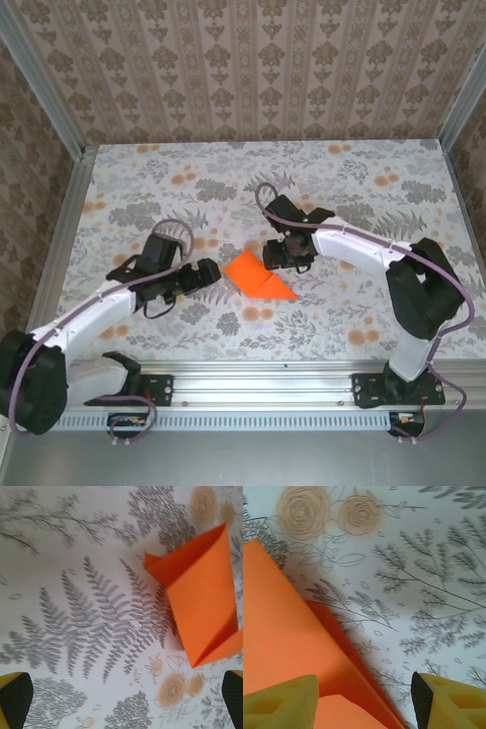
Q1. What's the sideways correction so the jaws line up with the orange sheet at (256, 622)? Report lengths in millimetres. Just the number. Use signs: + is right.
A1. -71

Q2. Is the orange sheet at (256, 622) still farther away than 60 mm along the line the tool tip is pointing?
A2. nope

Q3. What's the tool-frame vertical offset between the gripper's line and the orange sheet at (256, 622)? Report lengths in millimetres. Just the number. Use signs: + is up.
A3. +9

